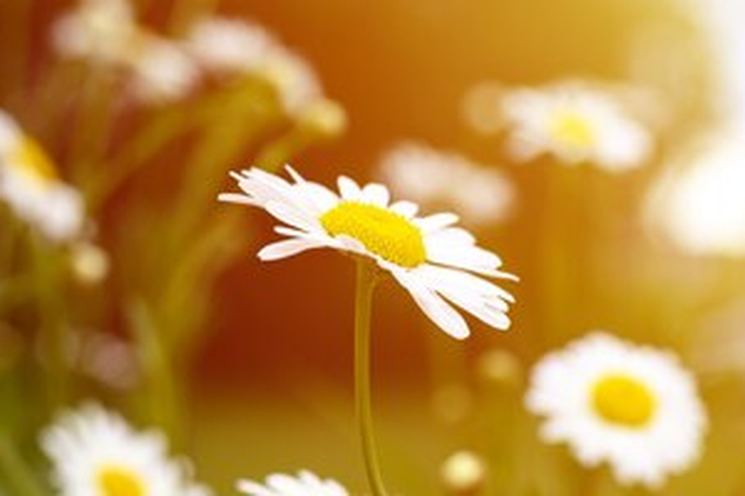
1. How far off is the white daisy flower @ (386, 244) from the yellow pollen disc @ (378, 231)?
I get 0.4 cm.
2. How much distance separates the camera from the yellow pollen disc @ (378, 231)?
About 40.8 cm from the camera.
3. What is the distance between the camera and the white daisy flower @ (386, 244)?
Around 40.5 cm.
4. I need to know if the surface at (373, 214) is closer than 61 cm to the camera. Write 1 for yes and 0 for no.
1
